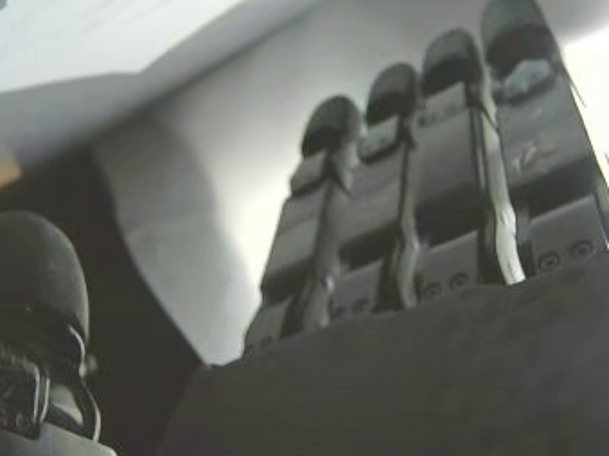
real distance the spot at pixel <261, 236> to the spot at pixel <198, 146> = 9.4 cm
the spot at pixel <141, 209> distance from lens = 56.2 cm
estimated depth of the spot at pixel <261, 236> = 51.8 cm
